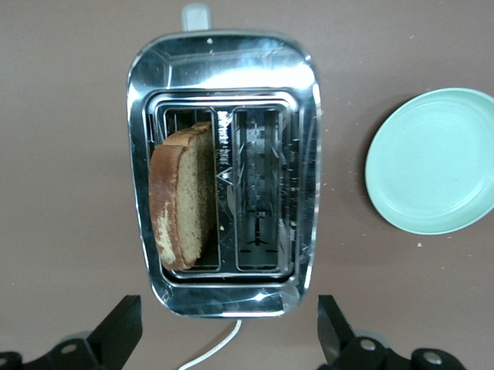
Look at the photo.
Prompt: To center the gripper on the bread slice, go left or right?
Response: Easy: left.

Prompt: To center the gripper on the toaster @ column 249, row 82, go left or right?
Response: Easy: right.

Prompt: To center the gripper on the mint-green plate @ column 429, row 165, go left or right?
Response: Easy: right.

Prompt: How far do you have to raise or lower the gripper, in its own frame, to point straight at the mint-green plate?
Response: Offset is 7.2 cm up.

Prompt: gripper pushed 13 cm where it points... still short of the bread slice?
Response: no

Prompt: How far forward is the mint-green plate, measured from the fingertips along where the gripper points?
Response: That'd be 25.5 cm.

